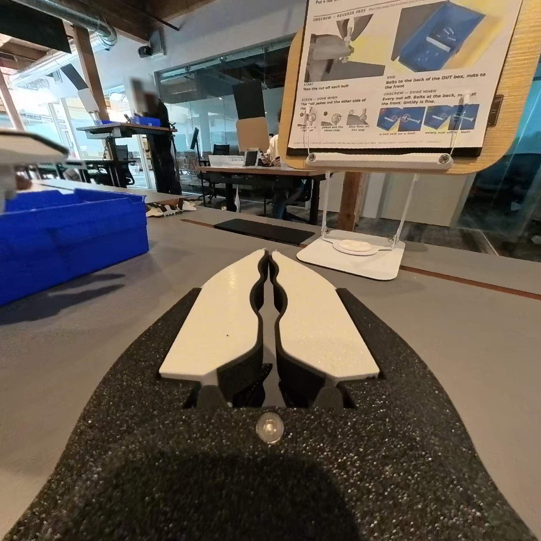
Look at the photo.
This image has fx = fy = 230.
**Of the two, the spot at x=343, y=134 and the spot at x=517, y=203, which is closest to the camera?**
the spot at x=343, y=134

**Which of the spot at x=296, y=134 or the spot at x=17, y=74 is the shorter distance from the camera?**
the spot at x=296, y=134

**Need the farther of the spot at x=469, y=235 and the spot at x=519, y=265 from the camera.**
the spot at x=469, y=235

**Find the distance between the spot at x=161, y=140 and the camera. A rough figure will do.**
roughly 3.1 m

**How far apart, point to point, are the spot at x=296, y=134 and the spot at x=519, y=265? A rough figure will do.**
roughly 0.5 m

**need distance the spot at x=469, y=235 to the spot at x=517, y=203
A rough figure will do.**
roughly 0.7 m

